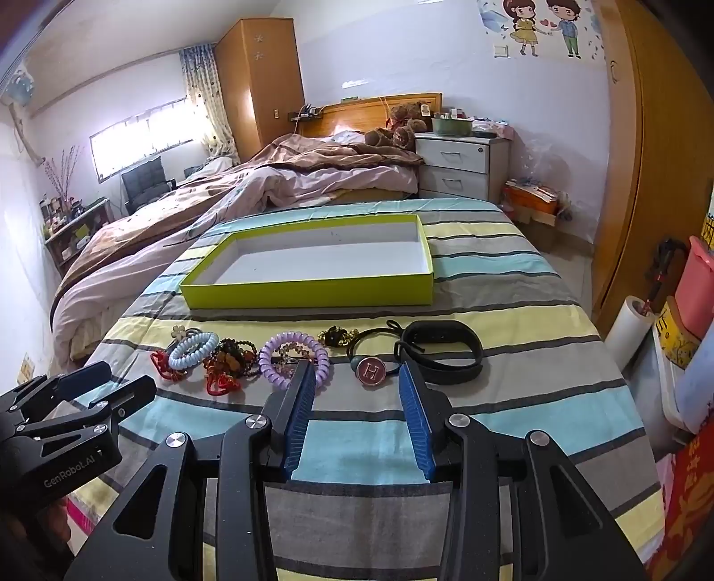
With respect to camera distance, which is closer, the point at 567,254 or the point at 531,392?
the point at 531,392

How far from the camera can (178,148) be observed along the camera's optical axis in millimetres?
2142

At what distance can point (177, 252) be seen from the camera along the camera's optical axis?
65.8cm

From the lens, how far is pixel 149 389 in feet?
0.442

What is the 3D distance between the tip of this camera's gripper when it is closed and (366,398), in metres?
0.061

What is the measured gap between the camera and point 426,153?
3.956ft

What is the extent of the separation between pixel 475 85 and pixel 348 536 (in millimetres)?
1928

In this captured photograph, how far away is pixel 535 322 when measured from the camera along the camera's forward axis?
21.2cm

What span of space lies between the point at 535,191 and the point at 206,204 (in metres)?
1.575

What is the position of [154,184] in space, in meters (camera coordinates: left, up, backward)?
(1.951, 1.122, -1.977)

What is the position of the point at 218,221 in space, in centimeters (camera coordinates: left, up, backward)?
(41.1, 23.8, -73.3)

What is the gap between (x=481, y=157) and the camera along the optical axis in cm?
103.7

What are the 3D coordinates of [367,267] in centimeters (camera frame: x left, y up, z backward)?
(-1.4, 3.7, -31.4)

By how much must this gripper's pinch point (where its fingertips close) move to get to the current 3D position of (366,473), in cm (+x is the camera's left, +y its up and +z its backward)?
(-0.6, -6.4, -0.6)

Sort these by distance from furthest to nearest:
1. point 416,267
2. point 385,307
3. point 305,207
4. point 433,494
point 305,207 → point 416,267 → point 385,307 → point 433,494

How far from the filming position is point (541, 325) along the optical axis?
0.207 m

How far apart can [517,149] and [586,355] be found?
1.571m

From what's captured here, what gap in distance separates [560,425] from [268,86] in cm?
283.0

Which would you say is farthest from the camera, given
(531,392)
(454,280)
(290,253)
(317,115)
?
(317,115)

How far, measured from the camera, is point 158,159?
1924 millimetres

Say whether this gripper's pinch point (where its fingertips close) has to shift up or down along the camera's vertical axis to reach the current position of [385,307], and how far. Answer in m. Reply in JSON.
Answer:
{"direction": "up", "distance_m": 0.030}

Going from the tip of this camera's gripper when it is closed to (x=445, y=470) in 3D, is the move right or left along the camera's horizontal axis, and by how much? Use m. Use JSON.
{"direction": "right", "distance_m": 0.024}

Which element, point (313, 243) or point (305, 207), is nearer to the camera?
point (313, 243)

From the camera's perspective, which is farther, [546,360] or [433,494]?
[546,360]

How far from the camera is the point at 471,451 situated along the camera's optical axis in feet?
0.204

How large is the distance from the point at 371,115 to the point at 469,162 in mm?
1043

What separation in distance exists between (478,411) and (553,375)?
7.3cm
